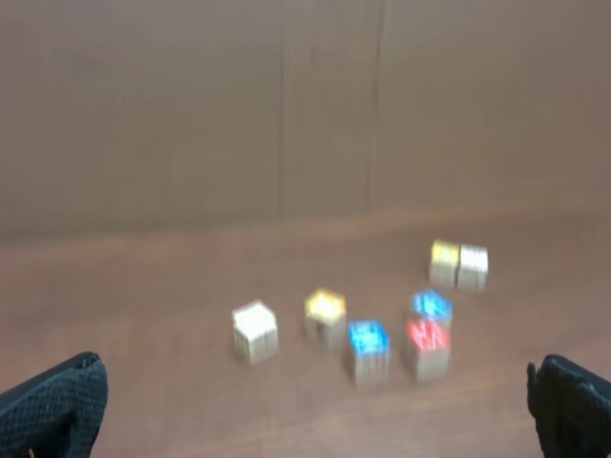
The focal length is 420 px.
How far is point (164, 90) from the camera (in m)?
0.535
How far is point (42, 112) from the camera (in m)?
0.506
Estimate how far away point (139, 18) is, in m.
0.495
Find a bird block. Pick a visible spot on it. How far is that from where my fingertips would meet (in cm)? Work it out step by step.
Where the fingertips would meet: pixel (312, 376), depth ≈ 9.5 cm
Bird block: pixel (253, 317), depth ≈ 37.2 cm
Forward = object depth - fingertip depth = 37.2 - 9.5 = 27.7 cm
Right of the fingertips ≈ -5.5 cm
Down from the fingertips ≈ 4.5 cm
Total distance = sqrt(forward^2 + right^2 + down^2) = sqrt(27.7^2 + (-5.5)^2 + 4.5^2) = 28.6 cm
